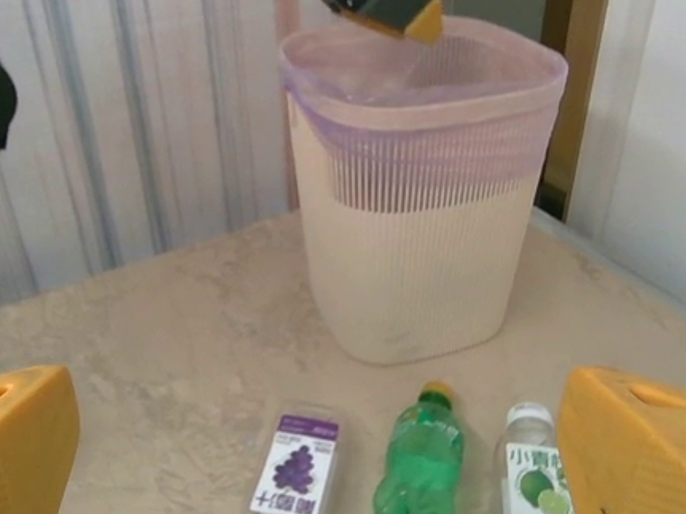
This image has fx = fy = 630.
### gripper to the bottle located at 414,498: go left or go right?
right

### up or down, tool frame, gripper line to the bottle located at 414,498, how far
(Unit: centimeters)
down by 35.5

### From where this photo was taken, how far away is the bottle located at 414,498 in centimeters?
46.4

